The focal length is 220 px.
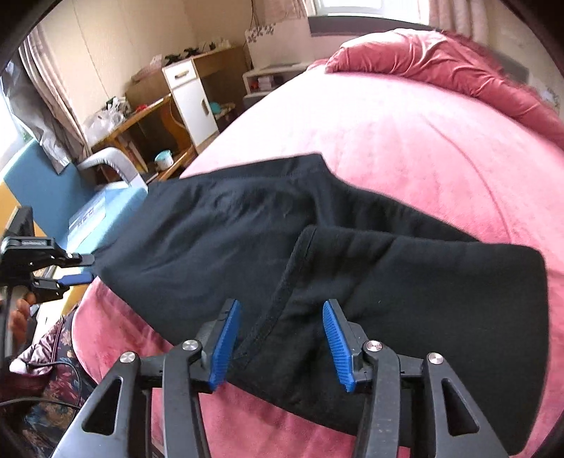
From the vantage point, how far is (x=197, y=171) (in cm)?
37.4

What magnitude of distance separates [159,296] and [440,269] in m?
0.262

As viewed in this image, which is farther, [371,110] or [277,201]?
[371,110]

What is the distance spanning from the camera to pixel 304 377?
12.5 centimetres

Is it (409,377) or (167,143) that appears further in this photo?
(167,143)

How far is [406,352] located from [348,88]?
74.1 centimetres

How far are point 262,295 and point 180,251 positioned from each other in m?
0.125

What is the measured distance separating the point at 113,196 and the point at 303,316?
987 millimetres

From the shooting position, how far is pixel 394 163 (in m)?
0.282

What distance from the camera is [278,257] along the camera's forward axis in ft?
0.660

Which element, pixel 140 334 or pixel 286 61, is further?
pixel 286 61

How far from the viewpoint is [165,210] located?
11.64 inches

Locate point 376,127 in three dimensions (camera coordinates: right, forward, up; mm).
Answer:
(183, 366, 201)

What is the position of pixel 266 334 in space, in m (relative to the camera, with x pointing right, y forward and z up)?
(-0.012, 0.151, -0.080)

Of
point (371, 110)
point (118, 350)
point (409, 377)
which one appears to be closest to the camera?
point (409, 377)

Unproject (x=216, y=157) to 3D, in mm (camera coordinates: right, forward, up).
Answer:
(-127, 399, 143)

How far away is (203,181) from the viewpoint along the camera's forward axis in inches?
12.64

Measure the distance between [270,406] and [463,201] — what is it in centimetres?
32.0

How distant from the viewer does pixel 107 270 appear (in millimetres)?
233

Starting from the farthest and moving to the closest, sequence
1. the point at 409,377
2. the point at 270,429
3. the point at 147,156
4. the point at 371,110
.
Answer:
the point at 147,156, the point at 371,110, the point at 270,429, the point at 409,377

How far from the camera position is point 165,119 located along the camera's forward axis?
45.49 inches

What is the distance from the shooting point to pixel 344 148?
32.3cm

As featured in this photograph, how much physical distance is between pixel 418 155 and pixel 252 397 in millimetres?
389
